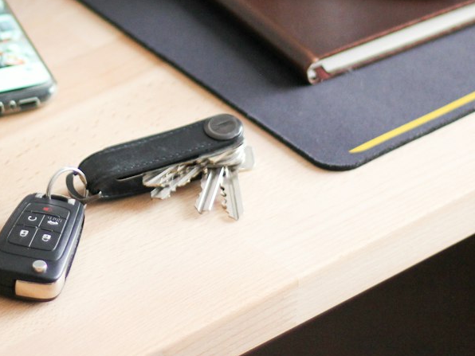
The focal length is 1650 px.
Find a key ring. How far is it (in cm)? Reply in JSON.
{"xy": [70, 183], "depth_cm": 78.8}
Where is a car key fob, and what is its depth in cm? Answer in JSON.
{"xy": [35, 248], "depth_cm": 74.1}
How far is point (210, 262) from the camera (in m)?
0.752
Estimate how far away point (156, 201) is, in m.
0.786
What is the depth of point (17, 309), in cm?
73.6
